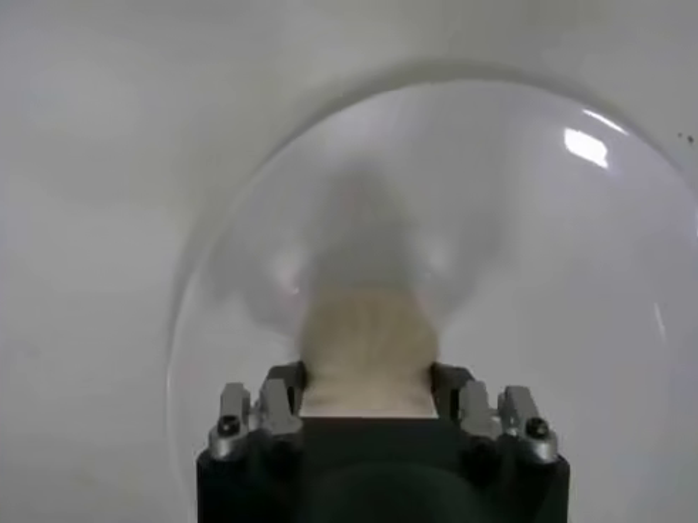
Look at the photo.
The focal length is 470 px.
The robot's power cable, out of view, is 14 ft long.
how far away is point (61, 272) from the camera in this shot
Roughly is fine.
25 cm

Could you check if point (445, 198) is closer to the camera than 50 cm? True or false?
true

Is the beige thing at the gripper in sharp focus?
No, it looks blurry.

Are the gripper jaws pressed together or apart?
They're apart, with a beige object between them.

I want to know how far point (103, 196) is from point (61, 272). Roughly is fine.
5 cm

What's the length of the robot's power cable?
The power cable is 14 ft long.

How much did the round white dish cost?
I can't tell its cost from the photo.

